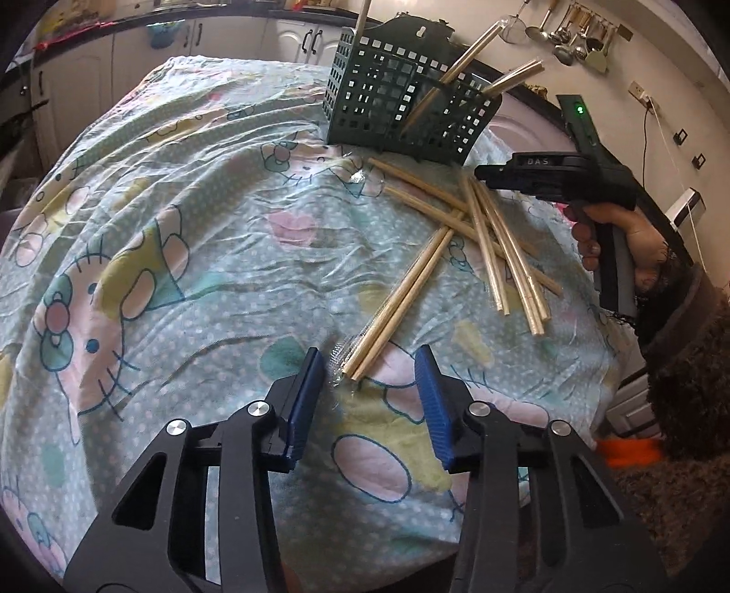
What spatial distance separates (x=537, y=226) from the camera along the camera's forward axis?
0.989ft

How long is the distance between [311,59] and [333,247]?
4.172ft

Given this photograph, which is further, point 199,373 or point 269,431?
point 199,373

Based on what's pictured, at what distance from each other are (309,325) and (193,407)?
0.214 feet

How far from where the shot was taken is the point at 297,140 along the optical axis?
233 mm

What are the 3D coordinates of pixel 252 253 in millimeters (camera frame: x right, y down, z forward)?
(-60, -20, 143)

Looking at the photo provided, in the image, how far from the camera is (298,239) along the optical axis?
15.9 cm

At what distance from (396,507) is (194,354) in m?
0.107

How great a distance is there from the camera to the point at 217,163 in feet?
0.529

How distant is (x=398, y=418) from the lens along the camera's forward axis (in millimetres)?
117

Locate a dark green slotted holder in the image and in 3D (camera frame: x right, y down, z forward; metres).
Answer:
[388,114], at (0.024, -0.174, 0.238)

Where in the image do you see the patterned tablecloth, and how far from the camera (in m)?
(182, 227), 0.133 m

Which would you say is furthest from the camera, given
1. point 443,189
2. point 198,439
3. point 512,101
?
point 512,101

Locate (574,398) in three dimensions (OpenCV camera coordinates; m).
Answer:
(0.154, 0.080, 0.153)

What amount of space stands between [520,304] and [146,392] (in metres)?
0.239

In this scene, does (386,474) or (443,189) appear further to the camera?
(443,189)

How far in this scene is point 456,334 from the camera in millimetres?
156

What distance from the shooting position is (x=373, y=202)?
0.207 m

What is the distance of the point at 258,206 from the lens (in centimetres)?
16.5
